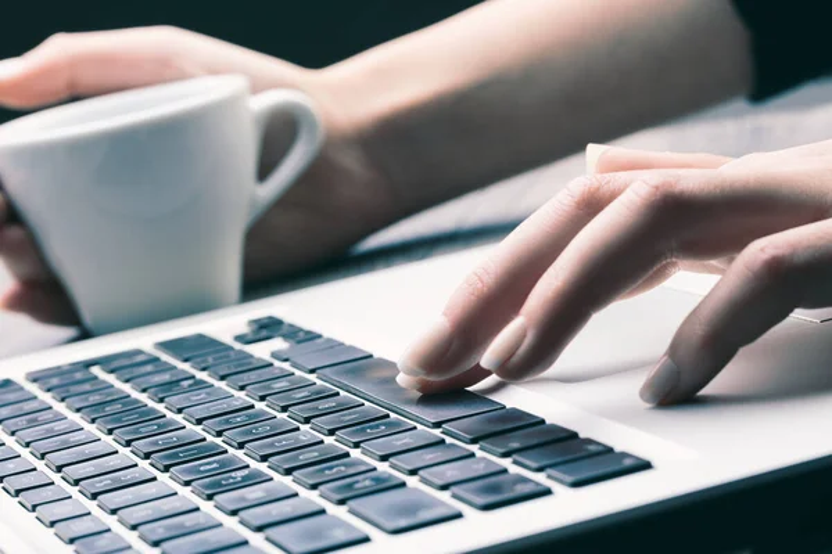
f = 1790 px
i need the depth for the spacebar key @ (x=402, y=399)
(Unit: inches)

23.6 in.

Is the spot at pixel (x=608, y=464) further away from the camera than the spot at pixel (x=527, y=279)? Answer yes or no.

No

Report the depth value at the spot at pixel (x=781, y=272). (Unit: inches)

Roughly 22.6 in from the viewpoint.

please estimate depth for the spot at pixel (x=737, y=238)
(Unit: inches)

Around 23.7 in.

